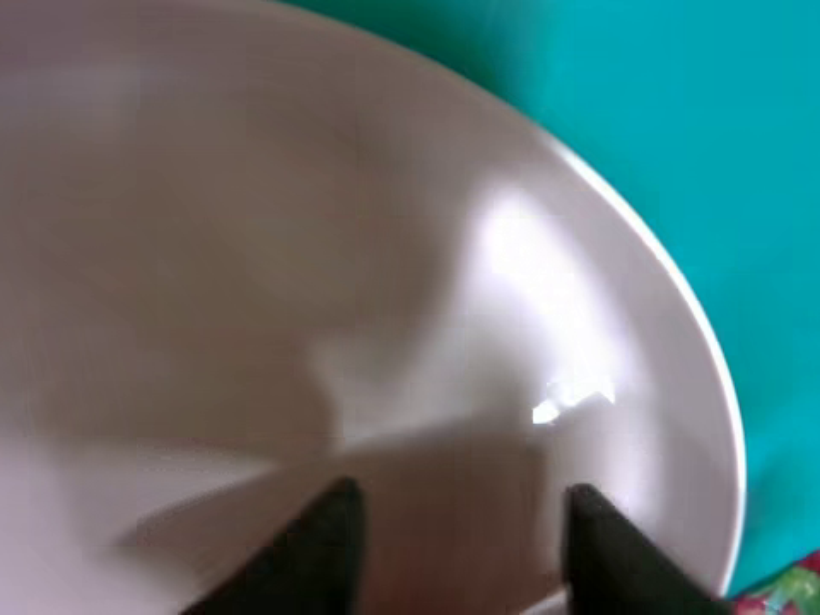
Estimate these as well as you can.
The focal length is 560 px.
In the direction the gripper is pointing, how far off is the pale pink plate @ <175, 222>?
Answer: 8 millimetres.
